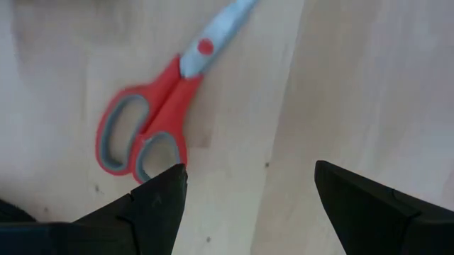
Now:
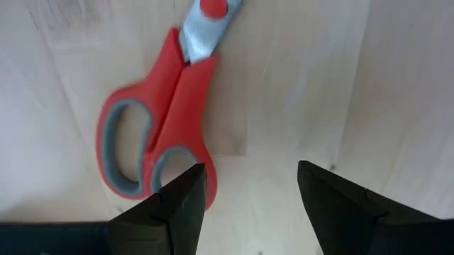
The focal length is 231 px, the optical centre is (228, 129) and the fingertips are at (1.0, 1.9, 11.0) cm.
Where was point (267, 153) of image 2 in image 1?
[226, 148]
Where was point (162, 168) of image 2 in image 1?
[148, 149]
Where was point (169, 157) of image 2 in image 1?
[155, 141]
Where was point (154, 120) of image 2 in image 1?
[152, 110]
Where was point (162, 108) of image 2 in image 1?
[157, 104]
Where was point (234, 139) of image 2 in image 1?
[204, 135]
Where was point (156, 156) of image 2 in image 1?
[146, 137]
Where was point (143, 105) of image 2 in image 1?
[146, 100]
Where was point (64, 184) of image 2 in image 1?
[54, 158]
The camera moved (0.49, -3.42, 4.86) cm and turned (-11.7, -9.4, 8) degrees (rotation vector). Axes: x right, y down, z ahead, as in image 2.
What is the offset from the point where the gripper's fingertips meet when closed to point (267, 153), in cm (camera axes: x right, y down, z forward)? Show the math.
Same point in image 1: (226, 148)
Lens distortion: small
With the camera's turn undone = (226, 148) rotated by (11.7, 9.4, -8) degrees = (264, 98)
Shift in y = 98 - 153 = -55 px
Pixels from centre = 98 - 129 = -31 px
Depth = (focal length * move down - pixels from centre * move ahead) / shift = (231 * (-3.42) - (-31) * 4.86) / (-55) = (-790.02 - (-150.66)) / (-55) = -639.36 / (-55) = 11.6 cm
Right of the camera = (x - centre x) * depth / focal length = (267 - 228) * 11.6 / 231 = 2.0 cm
Down from the camera = (y - centre y) * depth / focal length = (153 - 129) * 11.6 / 231 = 1.2 cm
Offset = (right, down, depth) - fingertips = (2.0, 1.2, 11.6) - (1.0, 1.9, 11.0) = (1.0, -0.7, 0.6) cm
Between the fingers? maybe
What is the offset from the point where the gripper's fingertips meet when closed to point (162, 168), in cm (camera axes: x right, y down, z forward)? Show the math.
Same point in image 1: (148, 149)
Lens distortion: small
With the camera's turn undone = (148, 149) rotated by (11.7, 9.4, -8) degrees = (189, 110)
Shift in y = 110 - 168 = -58 px
Pixels from centre = 110 - 129 = -19 px
Depth = (focal length * move down - pixels from centre * move ahead) / shift = (231 * (-3.42) - (-19) * 4.86) / (-58) = (-790.02 - (-92.34)) / (-58) = -697.68 / (-58) = 12.0 cm
Right of the camera = (x - centre x) * depth / focal length = (162 - 228) * 12.0 / 231 = -3.4 cm
Down from the camera = (y - centre y) * depth / focal length = (168 - 129) * 12.0 / 231 = 2.0 cm
Offset = (right, down, depth) - fingertips = (-3.4, 2.0, 12.0) - (1.0, 1.9, 11.0) = (-4.4, 0.1, 1.0) cm
Between the fingers? maybe
